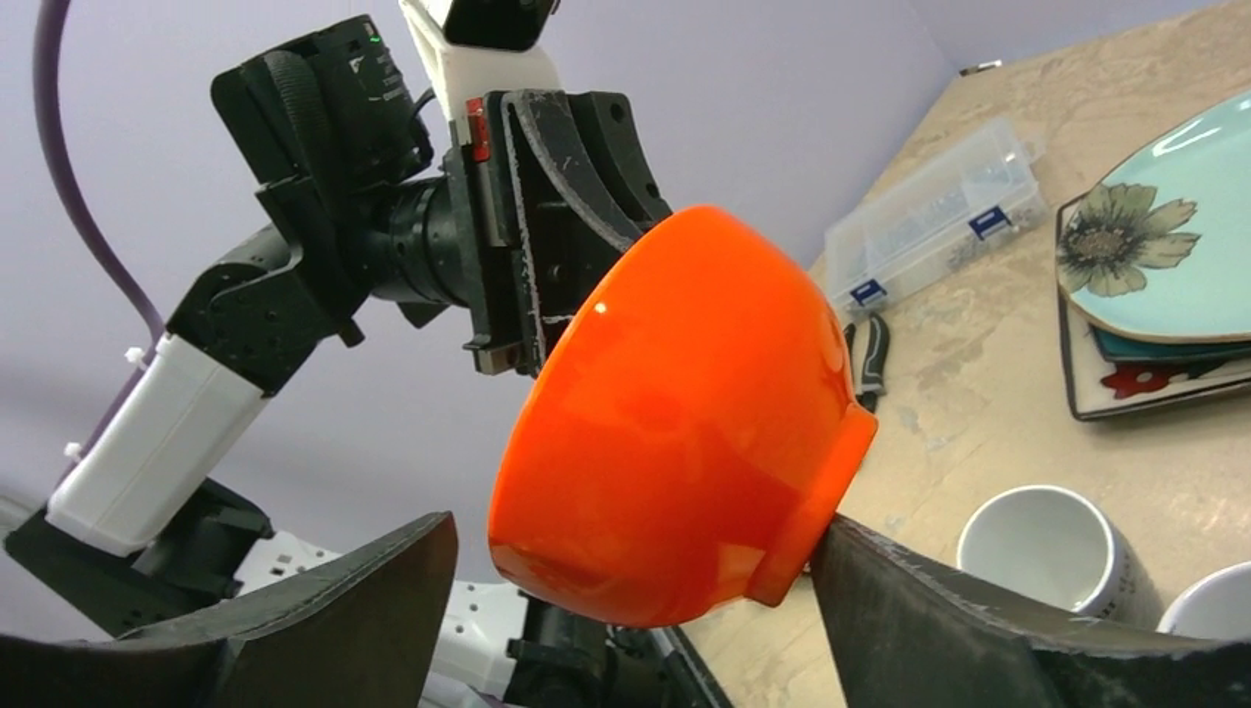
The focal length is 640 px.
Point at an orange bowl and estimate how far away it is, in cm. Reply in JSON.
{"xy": [692, 434], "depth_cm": 12.2}
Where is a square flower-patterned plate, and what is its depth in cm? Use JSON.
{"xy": [1110, 387], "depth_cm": 38.3}
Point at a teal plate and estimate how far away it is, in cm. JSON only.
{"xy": [1152, 242], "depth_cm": 40.3}
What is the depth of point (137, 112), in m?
0.572
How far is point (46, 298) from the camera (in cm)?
57.9
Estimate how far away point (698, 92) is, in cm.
72.9
